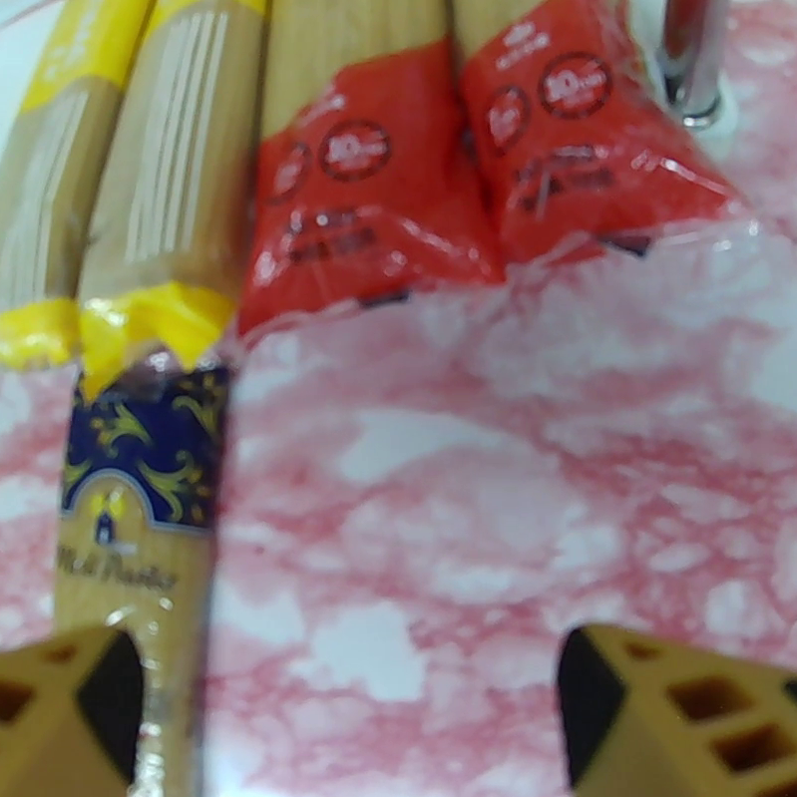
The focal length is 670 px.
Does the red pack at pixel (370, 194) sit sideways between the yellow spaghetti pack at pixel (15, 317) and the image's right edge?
yes

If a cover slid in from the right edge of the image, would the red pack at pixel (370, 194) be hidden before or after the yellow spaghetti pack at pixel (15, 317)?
before

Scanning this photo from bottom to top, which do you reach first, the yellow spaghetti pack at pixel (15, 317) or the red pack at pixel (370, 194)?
the yellow spaghetti pack

